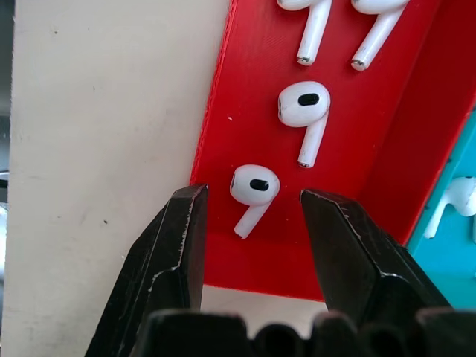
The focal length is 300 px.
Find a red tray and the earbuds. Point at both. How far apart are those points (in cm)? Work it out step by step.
Red tray: at (401, 97), depth ≈ 11.0 cm
Earbuds: at (254, 188), depth ≈ 10.5 cm
Gap in the image plane ≈ 6.6 cm
Depth gap = 11.0 - 10.5 = 0.5 cm
Total distance = √(gap in the image plane² + depth gap²) = √(6.6² + 0.5²) = 6.6 cm
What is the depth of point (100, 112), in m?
0.105
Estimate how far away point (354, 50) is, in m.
0.103
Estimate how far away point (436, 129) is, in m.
0.092
